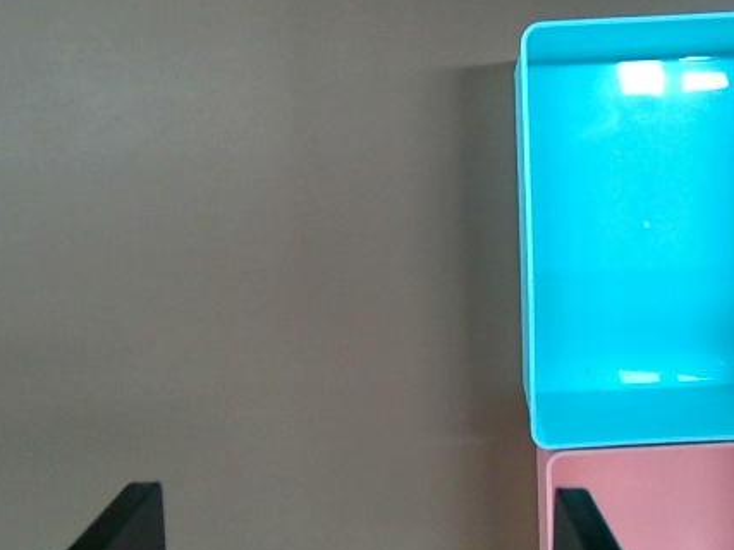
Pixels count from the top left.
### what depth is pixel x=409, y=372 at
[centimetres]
60.7

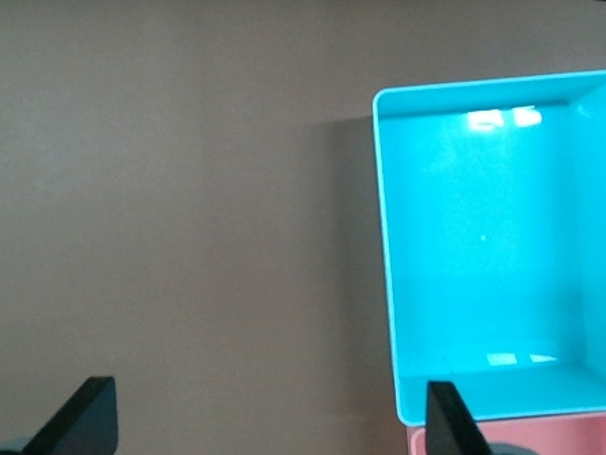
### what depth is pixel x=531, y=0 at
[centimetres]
57.0

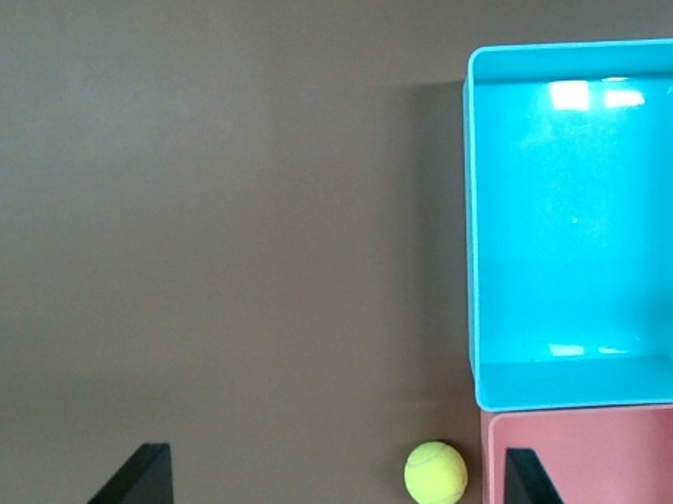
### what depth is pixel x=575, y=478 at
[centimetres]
59.8

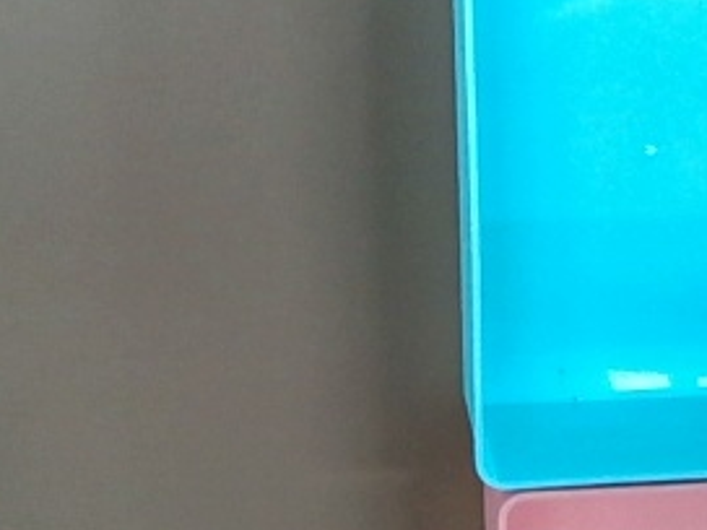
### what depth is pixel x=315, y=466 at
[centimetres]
62.1

